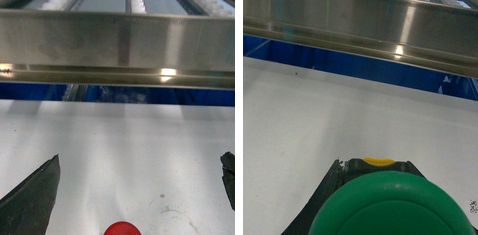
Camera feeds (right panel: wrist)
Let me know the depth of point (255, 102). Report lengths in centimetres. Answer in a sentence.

From where the picture was taken, point (255, 102) is about 37.8 cm away.

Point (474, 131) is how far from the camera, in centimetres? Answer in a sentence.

Point (474, 131) appears at a camera distance of 39.0 cm.

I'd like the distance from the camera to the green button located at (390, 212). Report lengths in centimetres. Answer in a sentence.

Seen from the camera, the green button located at (390, 212) lies at a depth of 5.9 cm.

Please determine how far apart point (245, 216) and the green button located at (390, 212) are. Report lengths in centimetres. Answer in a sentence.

The distance from point (245, 216) to the green button located at (390, 212) is 25.7 cm.

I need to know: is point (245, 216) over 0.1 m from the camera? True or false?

True.

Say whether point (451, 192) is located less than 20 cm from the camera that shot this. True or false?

False.

